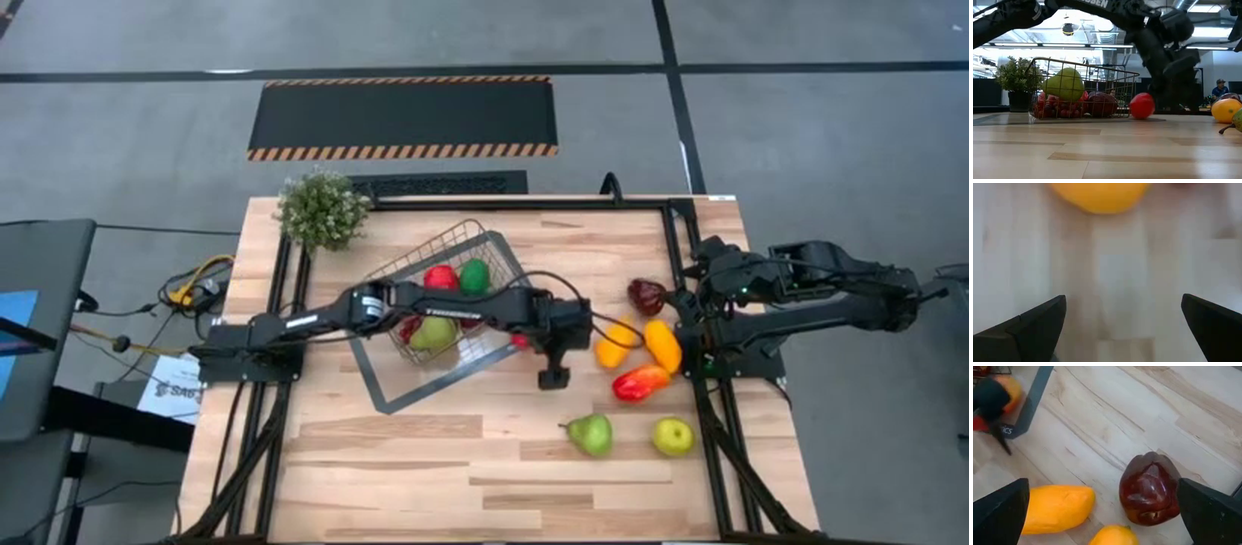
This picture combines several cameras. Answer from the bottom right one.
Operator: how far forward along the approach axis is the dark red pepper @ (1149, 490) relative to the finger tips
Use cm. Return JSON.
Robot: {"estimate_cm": 11.1}
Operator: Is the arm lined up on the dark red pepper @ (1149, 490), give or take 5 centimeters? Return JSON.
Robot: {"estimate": false}
